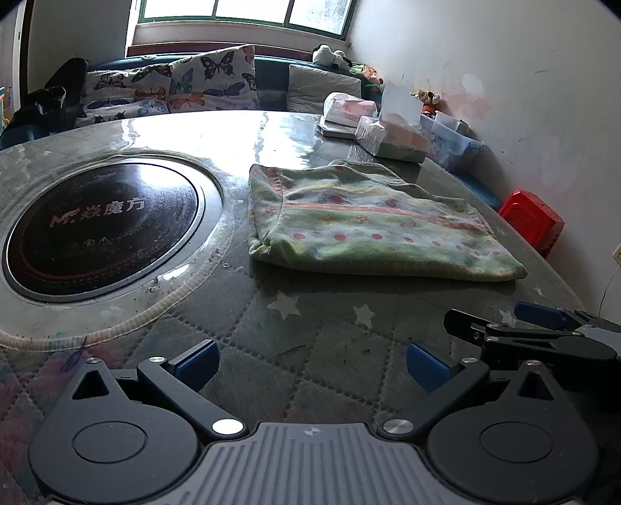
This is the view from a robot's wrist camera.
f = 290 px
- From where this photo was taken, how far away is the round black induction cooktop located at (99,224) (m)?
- 0.230 m
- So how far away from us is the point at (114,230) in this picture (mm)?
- 227 mm
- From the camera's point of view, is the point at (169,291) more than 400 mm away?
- no
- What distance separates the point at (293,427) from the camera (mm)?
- 59 mm
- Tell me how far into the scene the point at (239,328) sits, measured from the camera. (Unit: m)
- 0.184 m
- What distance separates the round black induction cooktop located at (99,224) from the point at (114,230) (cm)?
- 2.4 cm
